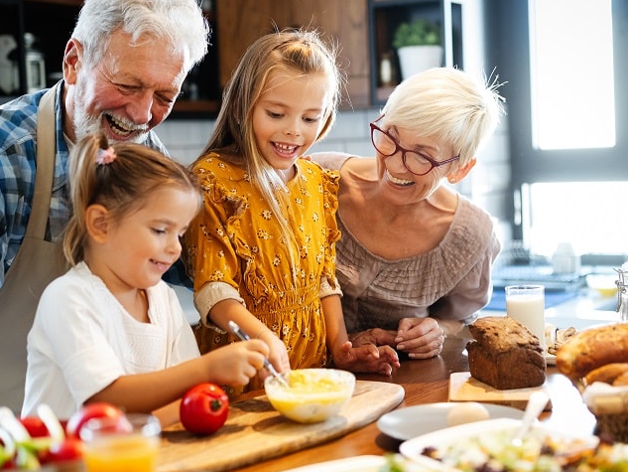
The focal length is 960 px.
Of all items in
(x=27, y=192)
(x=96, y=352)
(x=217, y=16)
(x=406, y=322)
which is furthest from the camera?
(x=217, y=16)

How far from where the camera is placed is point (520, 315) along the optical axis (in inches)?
90.6

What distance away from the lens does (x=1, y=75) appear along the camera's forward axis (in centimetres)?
350

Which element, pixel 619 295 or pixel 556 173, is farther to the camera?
pixel 556 173

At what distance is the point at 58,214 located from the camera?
2.06m

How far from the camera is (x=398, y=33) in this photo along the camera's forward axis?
430 cm

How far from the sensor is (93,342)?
1.73m

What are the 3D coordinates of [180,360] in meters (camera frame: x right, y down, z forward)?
(-0.27, 0.25, 1.99)

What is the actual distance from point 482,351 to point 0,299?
1030 mm

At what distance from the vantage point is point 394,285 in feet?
8.74

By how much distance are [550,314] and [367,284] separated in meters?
1.44

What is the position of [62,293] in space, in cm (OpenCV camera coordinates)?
(-46, 10, 177)

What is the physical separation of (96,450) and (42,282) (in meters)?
0.96

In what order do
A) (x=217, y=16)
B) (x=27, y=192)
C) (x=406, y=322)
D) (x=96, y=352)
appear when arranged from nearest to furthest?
(x=96, y=352) < (x=27, y=192) < (x=406, y=322) < (x=217, y=16)

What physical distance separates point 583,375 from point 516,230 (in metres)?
3.42

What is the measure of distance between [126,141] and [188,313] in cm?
179

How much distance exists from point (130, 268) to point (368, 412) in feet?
1.73

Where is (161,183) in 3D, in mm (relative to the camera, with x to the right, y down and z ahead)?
(-290, -100, 1839)

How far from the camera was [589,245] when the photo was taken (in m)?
4.93

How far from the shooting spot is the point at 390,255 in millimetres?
2699

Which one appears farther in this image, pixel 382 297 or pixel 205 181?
pixel 382 297

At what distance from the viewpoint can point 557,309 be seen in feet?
12.9
